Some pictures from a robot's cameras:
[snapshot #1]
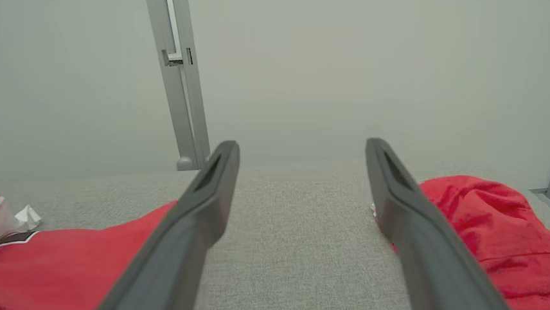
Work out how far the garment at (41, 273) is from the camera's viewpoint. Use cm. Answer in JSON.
{"estimate_cm": 23.7}
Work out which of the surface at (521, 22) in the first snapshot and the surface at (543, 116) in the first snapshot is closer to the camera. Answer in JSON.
{"estimate": "surface at (521, 22) in the first snapshot"}
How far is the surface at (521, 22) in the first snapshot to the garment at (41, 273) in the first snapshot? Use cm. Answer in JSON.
{"estimate_cm": 90.1}
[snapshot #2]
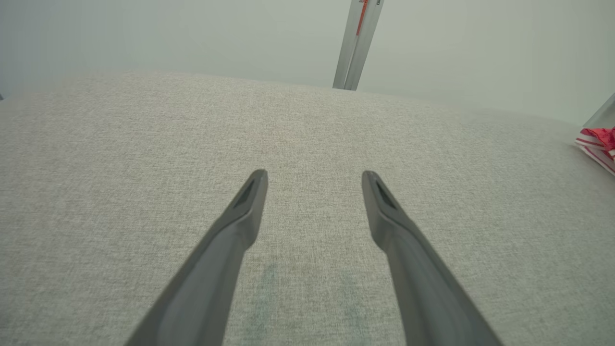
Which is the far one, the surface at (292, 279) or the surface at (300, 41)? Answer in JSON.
{"estimate": "surface at (300, 41)"}
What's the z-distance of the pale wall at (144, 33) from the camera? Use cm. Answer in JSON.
{"estimate_cm": 56.2}
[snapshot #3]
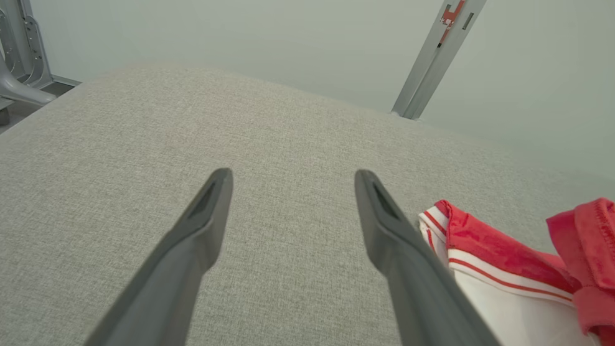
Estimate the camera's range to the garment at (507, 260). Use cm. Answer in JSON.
{"estimate_cm": 25.5}
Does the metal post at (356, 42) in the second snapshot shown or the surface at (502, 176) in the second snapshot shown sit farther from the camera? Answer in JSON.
{"estimate": "metal post at (356, 42) in the second snapshot shown"}
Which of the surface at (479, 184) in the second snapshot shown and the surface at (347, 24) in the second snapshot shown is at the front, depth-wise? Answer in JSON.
{"estimate": "surface at (479, 184) in the second snapshot shown"}
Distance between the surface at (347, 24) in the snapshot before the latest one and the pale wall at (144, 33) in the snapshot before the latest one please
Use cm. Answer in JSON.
{"estimate_cm": 50.5}
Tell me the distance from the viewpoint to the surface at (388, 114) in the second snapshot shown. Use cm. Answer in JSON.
{"estimate_cm": 32.9}
